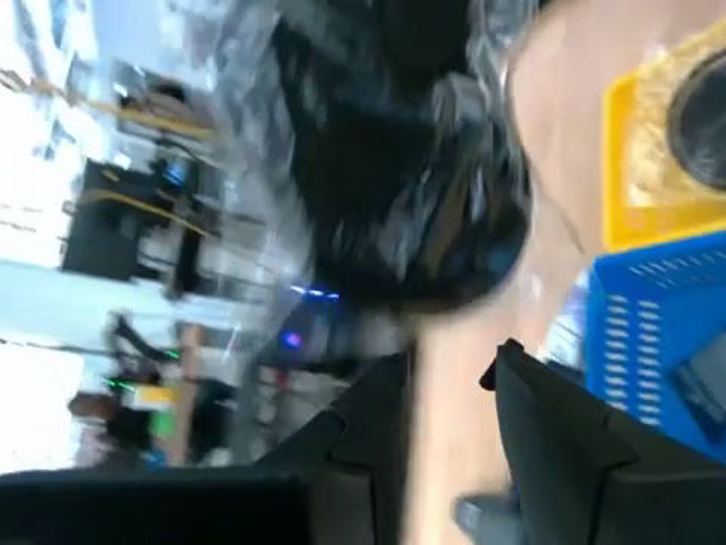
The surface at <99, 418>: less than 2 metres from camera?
no
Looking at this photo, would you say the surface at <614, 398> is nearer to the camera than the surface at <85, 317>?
yes
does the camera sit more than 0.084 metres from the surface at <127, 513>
no
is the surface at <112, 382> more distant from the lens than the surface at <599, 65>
yes
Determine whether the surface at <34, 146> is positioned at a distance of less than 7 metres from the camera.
yes
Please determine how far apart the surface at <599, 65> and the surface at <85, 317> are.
3.77 metres
